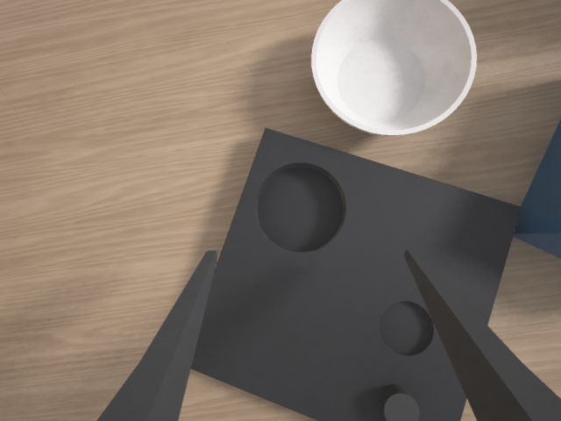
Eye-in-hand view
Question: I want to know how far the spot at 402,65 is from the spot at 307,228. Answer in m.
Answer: 0.108

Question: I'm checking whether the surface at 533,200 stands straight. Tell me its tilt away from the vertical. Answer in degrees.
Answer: 0

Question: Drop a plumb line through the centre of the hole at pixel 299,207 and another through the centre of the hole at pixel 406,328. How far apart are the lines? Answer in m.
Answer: 0.081

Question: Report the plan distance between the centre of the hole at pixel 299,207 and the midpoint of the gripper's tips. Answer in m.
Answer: 0.023

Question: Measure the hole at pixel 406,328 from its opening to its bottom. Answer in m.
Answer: 0.003

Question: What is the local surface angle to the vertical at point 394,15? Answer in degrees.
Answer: 36

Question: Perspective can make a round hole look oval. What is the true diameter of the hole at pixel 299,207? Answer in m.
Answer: 0.049

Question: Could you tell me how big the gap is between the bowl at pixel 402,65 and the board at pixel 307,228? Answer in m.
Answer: 0.013

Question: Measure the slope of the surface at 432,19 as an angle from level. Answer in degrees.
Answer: 60

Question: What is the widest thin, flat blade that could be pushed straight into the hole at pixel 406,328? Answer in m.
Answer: 0.027

